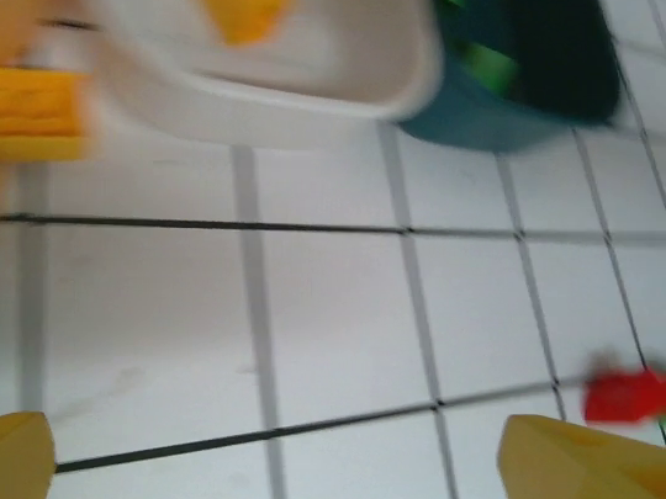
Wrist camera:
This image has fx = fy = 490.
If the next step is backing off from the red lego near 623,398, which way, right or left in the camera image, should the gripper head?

Left

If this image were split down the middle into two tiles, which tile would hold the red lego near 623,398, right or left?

Right

